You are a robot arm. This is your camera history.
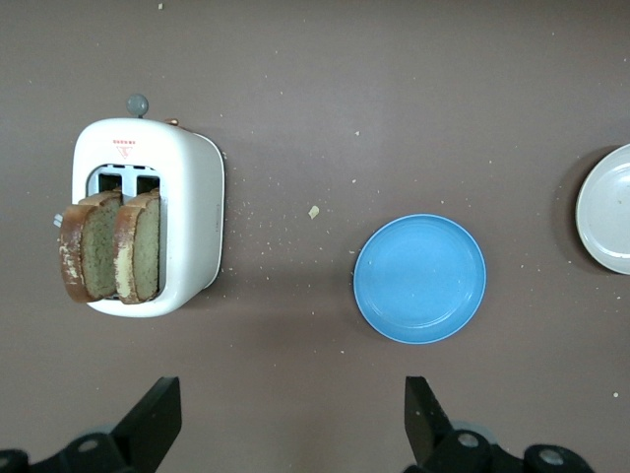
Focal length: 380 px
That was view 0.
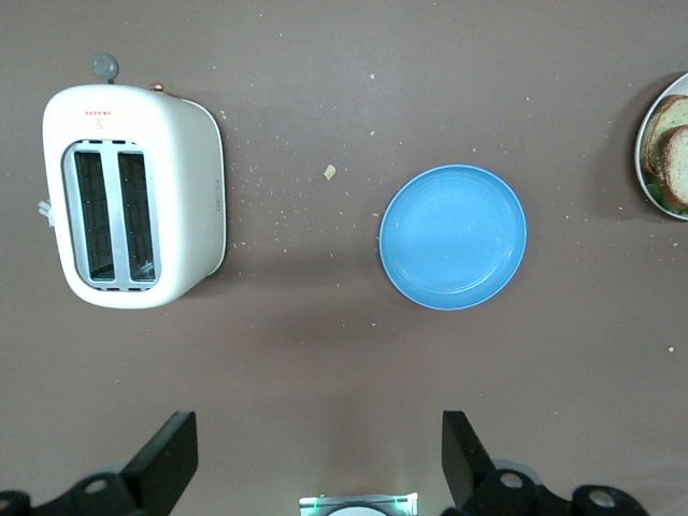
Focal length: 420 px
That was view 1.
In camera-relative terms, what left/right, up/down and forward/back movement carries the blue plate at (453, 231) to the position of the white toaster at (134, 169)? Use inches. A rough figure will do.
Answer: left 14, then up 2, then back 6
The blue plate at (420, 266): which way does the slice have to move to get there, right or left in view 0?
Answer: right
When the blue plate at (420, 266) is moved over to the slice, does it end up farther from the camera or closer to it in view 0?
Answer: closer
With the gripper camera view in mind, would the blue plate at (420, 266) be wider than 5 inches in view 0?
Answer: Yes
